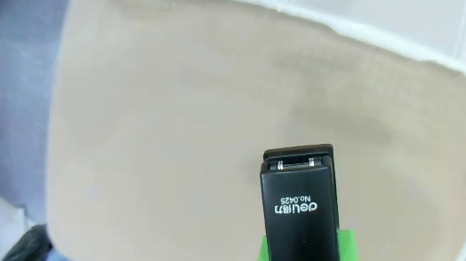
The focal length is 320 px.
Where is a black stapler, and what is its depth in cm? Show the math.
Pixel: (299, 257)
Edge pixels: (268, 258), (339, 252)
Apparent span = sqrt((339 - 268)^2 + (258 - 252)^2) = 71 px
Actual span ≈ 2.7 cm
Depth = focal length * actual span / apparent span = 320 * 2.7 / 71 = 12.2 cm
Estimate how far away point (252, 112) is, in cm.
34.9
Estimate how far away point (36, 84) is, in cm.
145.2
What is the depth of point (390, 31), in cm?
29.9
